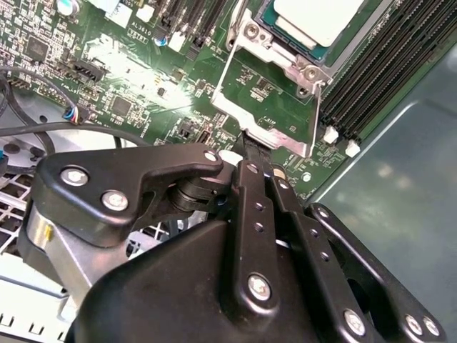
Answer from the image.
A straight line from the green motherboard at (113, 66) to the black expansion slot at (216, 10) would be 73 millimeters long.
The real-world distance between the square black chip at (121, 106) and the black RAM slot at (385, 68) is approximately 177 millimeters.
